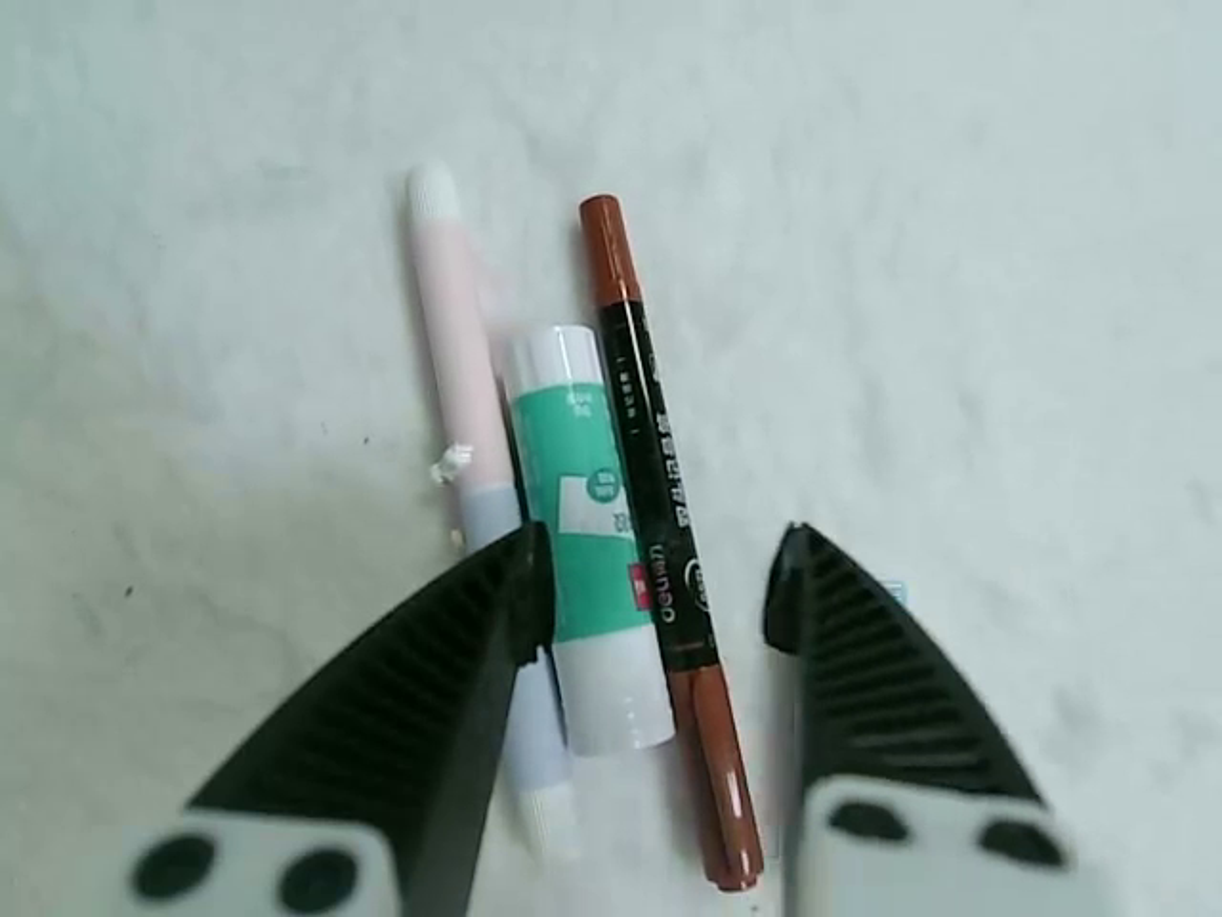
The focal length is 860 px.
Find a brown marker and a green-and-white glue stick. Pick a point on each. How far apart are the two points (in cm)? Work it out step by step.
Brown marker: at (650, 480), depth ≈ 17.6 cm
Green-and-white glue stick: at (589, 575), depth ≈ 16.6 cm
Difference in the image plane ≈ 2.2 cm
Depth difference = 17.6 - 16.6 = 1.0 cm
Straight-line distance = √(difference in the image plane² + depth difference²) = √(2.2² + 1.0²) = 2.4 cm
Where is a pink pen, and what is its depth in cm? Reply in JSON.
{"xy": [449, 383], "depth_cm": 18.3}
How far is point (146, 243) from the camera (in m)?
0.19
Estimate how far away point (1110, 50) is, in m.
0.21
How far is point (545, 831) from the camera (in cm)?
17.0
